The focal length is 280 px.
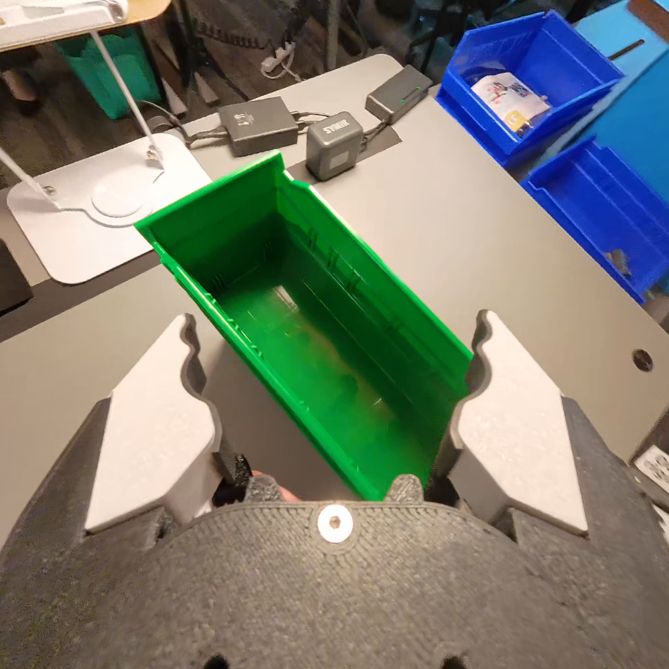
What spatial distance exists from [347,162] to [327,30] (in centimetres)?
24.0

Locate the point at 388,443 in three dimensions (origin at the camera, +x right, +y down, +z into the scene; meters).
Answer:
(0.048, 0.097, 0.249)

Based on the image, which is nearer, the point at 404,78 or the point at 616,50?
the point at 404,78

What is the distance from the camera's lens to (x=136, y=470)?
63mm

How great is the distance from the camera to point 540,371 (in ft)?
0.291

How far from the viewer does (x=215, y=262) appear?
0.231 meters

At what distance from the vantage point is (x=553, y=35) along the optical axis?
0.596m

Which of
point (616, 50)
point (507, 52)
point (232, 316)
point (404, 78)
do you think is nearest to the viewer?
point (232, 316)

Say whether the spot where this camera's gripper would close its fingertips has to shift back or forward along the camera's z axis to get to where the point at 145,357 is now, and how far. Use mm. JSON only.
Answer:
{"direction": "back", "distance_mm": 56}

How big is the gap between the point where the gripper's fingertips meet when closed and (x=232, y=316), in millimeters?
140

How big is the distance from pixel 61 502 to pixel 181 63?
2.162 meters

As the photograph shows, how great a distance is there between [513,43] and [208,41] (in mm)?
1897

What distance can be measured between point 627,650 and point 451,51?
2.835 m

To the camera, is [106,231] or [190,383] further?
[106,231]

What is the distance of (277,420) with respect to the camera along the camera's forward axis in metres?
0.325

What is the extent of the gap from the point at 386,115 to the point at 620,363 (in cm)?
53.2

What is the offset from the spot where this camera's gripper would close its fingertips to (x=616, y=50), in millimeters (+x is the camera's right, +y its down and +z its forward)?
(896, -888, 741)

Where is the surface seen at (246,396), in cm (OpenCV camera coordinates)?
(-10.3, 7.2, 32.8)

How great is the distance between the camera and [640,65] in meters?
0.884

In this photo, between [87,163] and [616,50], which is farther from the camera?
[616,50]

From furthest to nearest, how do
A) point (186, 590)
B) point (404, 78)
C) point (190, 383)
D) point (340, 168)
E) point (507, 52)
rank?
point (507, 52), point (404, 78), point (340, 168), point (190, 383), point (186, 590)

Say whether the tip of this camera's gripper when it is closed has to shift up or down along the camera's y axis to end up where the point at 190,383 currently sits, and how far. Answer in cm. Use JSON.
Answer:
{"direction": "down", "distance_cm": 3.2}

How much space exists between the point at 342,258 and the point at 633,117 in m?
0.727

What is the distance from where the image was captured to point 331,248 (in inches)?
8.26

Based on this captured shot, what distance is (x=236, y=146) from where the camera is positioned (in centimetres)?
40.6

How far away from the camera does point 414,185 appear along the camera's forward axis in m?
0.456

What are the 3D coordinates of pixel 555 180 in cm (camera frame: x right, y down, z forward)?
(48.2, -33.5, 61.2)
